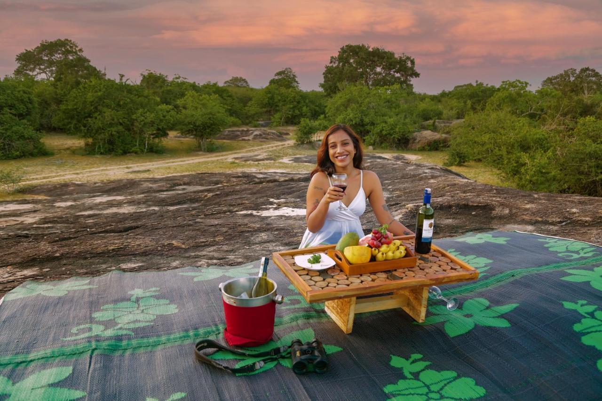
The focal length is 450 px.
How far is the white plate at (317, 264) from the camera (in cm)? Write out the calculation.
Edges: (295, 264), (333, 260)
Actual size ≈ 23.9 cm
Apparent size = √((333 − 295)² + (264 − 260)²) = 38 px
Depth = focal length × actual size / apparent size = 450 × 23.9 / 38 = 283.0 cm
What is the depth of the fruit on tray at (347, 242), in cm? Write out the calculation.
Edges: (335, 247), (359, 237)
Actual size ≈ 16.5 cm
Apparent size = √((359 − 335)² + (247 − 237)²) = 26 px
Depth = focal length × actual size / apparent size = 450 × 16.5 / 26 = 285.6 cm
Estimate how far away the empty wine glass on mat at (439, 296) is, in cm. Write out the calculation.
Edges: (428, 289), (457, 307)
Actual size ≈ 24.2 cm
Apparent size = √((457 − 428)² + (307 − 289)²) = 34 px
Depth = focal length × actual size / apparent size = 450 × 24.2 / 34 = 320.3 cm
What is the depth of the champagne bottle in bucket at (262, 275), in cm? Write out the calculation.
Edges: (267, 257), (255, 297)
Actual size ≈ 25.6 cm
Apparent size = √((267 − 255)² + (297 − 257)²) = 42 px
Depth = focal length × actual size / apparent size = 450 × 25.6 / 42 = 274.3 cm
